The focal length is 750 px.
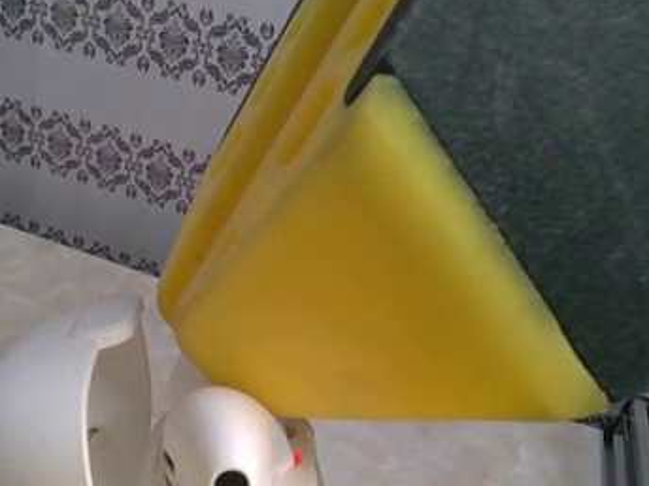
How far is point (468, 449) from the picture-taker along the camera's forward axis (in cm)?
57.4

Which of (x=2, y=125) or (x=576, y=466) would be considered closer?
(x=576, y=466)

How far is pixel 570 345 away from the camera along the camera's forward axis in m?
0.064

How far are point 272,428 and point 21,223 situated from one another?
830 millimetres

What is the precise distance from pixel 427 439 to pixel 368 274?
21.02 inches

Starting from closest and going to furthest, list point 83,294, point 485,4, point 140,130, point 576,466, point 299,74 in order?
point 485,4
point 299,74
point 576,466
point 83,294
point 140,130

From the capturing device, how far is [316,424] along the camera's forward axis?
1.832ft

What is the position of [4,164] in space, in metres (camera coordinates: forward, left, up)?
(0.808, 0.358, 0.089)

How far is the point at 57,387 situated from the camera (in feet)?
0.225

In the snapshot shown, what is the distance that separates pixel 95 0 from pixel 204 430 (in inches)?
28.21

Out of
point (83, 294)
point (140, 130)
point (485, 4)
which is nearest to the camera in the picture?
point (485, 4)

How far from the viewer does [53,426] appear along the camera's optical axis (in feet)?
0.218

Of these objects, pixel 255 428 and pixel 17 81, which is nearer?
pixel 255 428

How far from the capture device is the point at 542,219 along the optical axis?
6.1 cm

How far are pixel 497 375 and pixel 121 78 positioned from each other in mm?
722

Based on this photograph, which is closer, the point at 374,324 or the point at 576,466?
the point at 374,324

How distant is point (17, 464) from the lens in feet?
0.216

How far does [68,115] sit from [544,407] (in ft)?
2.519

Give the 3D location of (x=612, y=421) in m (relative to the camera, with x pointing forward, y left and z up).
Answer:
(0.696, -0.260, -0.163)

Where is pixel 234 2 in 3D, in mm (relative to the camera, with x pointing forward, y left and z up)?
(676, 81, 211)

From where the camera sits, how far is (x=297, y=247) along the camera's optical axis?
6.7cm

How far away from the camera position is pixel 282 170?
72 mm

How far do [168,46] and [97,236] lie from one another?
8.95 inches
